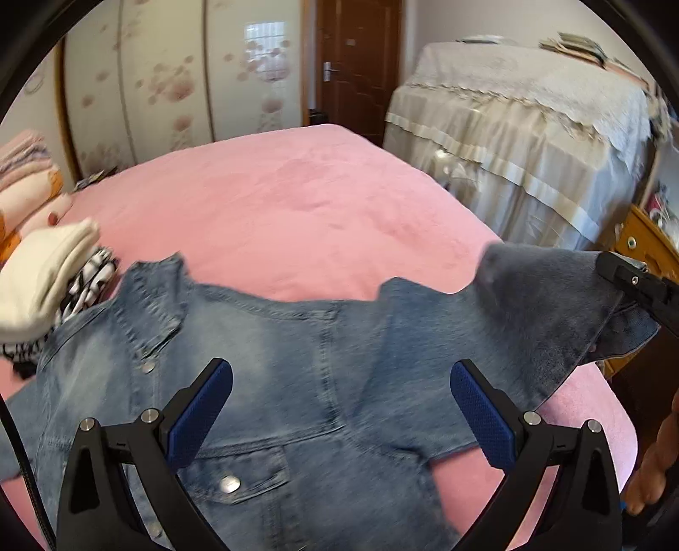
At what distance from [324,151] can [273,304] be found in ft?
2.23

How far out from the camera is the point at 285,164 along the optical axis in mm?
720

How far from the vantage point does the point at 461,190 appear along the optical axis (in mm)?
1002

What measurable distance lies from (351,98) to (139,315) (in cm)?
270.7

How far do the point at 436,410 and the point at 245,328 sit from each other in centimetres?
22.7

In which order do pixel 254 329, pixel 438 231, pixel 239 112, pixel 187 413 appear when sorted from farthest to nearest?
pixel 239 112, pixel 438 231, pixel 254 329, pixel 187 413

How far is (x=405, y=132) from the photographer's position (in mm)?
1380

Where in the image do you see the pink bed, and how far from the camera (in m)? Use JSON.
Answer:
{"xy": [276, 204], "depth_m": 0.524}

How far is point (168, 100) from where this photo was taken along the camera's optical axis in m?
1.21

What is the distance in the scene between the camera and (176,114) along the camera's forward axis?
131.2cm

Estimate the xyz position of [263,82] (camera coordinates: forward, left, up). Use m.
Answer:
(1.382, 0.530, 1.471)

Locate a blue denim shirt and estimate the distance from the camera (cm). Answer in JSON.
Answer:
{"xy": [276, 339], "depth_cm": 28.5}

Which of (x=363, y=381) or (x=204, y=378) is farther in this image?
(x=363, y=381)

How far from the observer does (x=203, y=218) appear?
0.50 meters

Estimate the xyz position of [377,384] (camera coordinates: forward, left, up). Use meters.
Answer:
(0.241, -0.039, -0.094)

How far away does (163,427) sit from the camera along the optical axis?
0.06 meters

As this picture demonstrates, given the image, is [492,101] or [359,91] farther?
[359,91]

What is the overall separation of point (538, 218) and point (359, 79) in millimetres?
2297

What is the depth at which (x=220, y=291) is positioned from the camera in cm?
33.2
